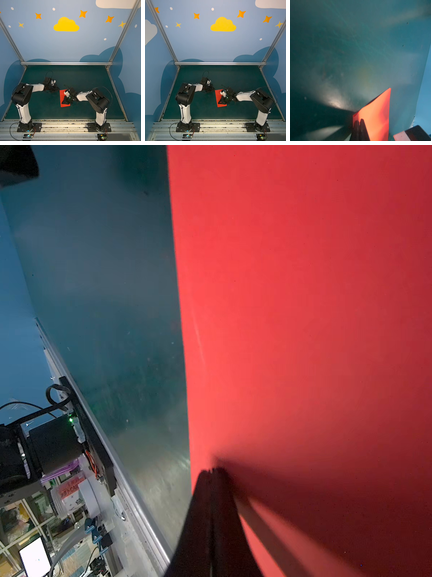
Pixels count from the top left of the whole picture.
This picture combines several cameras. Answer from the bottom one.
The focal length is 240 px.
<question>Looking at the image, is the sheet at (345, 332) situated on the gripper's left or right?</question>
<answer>Hmm, right.</answer>
